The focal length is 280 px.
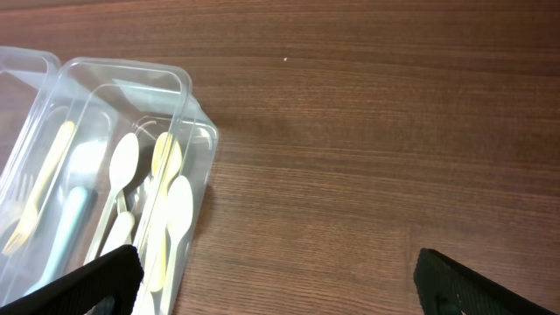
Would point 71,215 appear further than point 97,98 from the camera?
Yes

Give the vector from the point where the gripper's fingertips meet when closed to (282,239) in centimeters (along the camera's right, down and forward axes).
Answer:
(0.5, 4.5, 17.7)

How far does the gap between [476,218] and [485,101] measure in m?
0.117

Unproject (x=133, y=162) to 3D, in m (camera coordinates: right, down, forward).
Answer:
(-0.153, 0.006, 0.301)

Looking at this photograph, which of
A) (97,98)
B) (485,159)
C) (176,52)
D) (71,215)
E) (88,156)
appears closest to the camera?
(485,159)

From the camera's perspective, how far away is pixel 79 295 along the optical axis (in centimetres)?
6.7

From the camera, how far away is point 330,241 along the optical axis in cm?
26.5

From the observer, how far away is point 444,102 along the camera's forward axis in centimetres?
28.6

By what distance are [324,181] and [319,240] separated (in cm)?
5.6

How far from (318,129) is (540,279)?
22.6cm

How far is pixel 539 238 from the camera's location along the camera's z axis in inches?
9.39

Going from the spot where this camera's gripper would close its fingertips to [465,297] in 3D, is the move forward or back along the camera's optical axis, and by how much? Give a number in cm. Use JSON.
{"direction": "back", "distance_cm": 2.5}

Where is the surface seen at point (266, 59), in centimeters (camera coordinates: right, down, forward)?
(-1.3, -11.5, 33.5)

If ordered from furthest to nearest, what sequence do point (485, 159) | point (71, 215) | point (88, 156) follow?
point (88, 156) → point (71, 215) → point (485, 159)

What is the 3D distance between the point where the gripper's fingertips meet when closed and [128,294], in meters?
0.048

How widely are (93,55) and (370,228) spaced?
0.412m

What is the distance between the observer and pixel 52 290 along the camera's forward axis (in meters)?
0.063

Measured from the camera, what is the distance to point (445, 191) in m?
0.261

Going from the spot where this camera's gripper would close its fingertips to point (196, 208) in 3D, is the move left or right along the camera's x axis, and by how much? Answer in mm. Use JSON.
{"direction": "left", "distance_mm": 81}

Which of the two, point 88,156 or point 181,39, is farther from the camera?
point 181,39

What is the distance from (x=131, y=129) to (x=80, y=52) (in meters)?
0.160

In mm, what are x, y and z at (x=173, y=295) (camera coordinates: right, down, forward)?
(-99, 132, 269)

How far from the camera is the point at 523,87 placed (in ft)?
0.911

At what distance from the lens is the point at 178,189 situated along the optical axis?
0.921 ft

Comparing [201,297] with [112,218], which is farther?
[112,218]

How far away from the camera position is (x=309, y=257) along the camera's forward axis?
10.38 inches

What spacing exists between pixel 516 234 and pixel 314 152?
18.9cm
